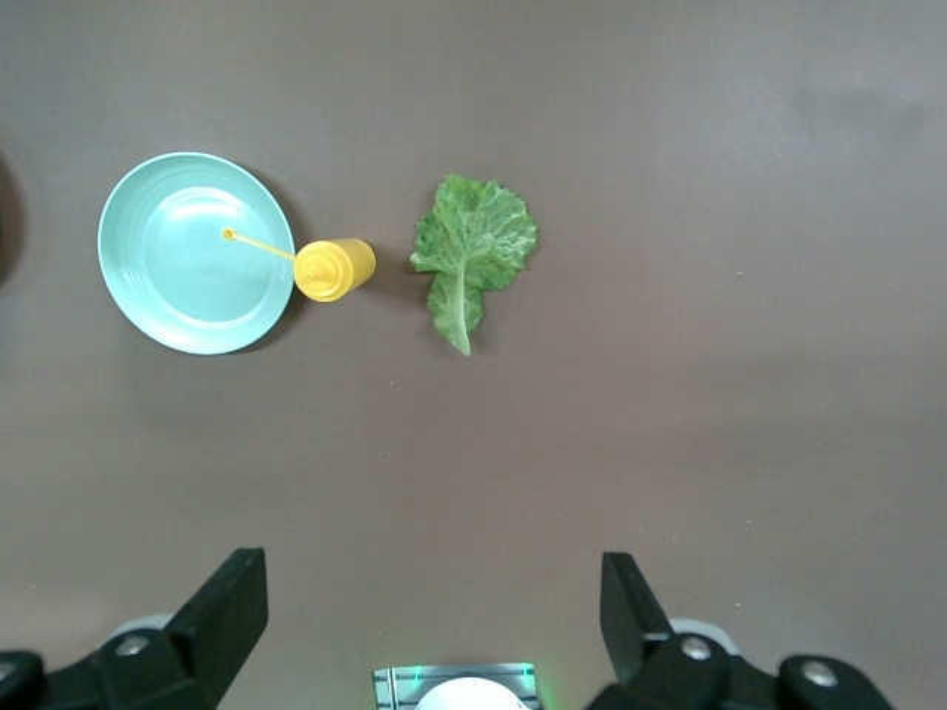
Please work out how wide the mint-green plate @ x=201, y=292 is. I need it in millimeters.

~164 mm

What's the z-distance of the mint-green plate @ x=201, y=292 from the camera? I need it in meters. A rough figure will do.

~0.59 m

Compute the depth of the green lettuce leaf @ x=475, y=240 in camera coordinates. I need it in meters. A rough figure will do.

~0.57 m

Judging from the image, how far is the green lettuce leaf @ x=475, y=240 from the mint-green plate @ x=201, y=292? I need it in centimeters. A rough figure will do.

~29 cm

